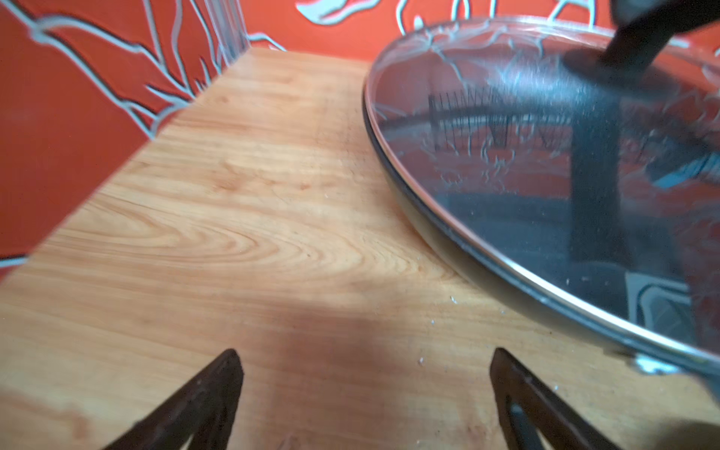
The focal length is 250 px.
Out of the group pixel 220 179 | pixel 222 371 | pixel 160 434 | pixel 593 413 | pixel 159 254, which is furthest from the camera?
pixel 220 179

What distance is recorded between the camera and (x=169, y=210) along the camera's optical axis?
0.218m

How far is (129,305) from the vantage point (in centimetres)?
17.0

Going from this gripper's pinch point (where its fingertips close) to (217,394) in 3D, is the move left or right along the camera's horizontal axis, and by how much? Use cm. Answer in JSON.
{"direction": "left", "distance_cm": 4.7}

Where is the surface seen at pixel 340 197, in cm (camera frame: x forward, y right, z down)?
(23.4, -2.2, -1.8)

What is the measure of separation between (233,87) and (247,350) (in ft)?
1.062

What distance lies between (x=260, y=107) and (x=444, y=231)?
11.75 inches

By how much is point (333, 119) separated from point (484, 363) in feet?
0.897

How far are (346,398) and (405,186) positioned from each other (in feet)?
0.385

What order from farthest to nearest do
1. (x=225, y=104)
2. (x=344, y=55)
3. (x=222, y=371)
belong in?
1. (x=344, y=55)
2. (x=225, y=104)
3. (x=222, y=371)

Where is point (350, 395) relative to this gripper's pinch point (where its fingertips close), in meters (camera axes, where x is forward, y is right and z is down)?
(0.050, -0.008, 0.045)

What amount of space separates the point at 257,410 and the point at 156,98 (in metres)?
0.365

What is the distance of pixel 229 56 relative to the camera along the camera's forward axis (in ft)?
1.384

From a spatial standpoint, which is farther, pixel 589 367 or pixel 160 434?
pixel 589 367

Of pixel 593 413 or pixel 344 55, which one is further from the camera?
pixel 344 55

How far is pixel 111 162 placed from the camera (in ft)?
0.906

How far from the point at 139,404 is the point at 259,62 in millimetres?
410

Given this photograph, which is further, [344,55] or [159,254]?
[344,55]

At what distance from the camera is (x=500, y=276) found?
0.101 m

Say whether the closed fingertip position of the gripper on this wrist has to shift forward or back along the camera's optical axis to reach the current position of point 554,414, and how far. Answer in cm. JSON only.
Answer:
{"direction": "back", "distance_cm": 3.1}

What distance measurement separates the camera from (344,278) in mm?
186

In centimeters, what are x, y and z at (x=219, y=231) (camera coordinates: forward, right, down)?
(20.7, -11.9, 1.0)

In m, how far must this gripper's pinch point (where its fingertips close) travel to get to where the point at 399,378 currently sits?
0.072

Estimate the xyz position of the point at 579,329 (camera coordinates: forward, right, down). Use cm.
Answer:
(9.6, 8.2, 4.0)

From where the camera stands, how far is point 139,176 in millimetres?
240

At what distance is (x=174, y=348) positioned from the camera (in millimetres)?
155

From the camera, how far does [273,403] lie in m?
0.141
